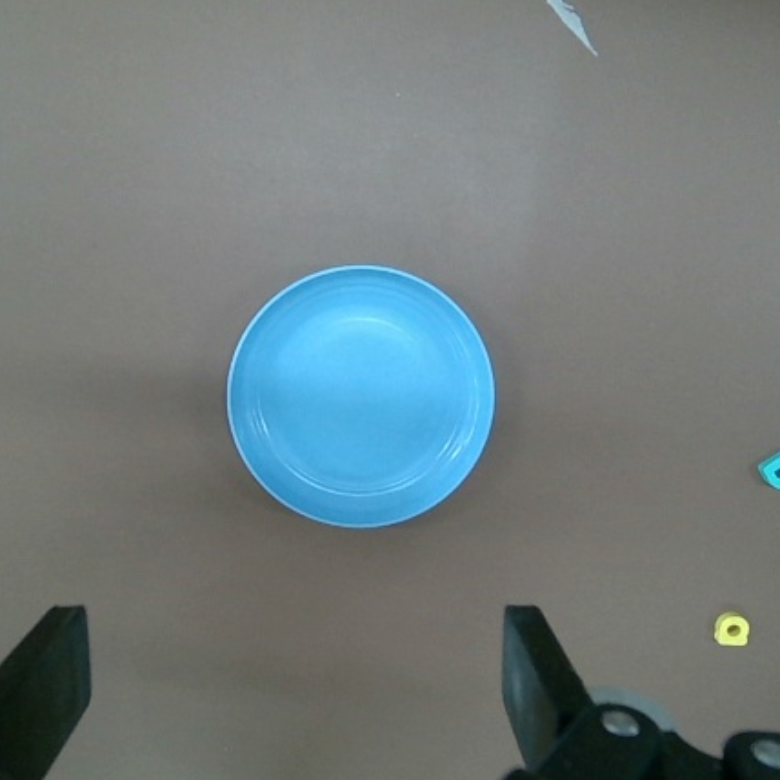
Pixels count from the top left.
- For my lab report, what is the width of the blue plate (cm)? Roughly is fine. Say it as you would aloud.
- twenty centimetres
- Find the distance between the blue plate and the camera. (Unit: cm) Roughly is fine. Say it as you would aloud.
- fifty-four centimetres
